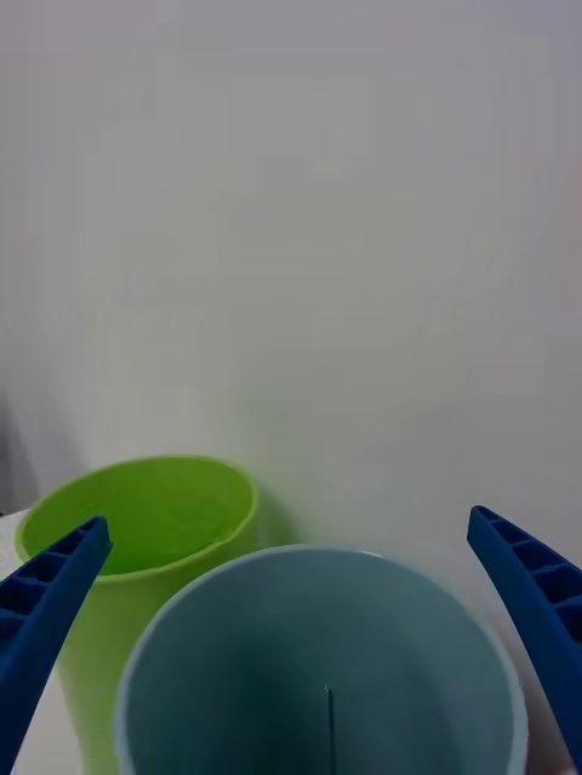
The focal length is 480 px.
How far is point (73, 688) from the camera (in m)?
0.32
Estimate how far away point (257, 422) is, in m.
0.37
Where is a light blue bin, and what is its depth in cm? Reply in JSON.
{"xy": [285, 660], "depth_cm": 28.6}
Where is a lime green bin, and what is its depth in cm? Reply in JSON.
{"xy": [163, 526], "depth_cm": 42.6}
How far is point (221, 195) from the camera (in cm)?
34.0
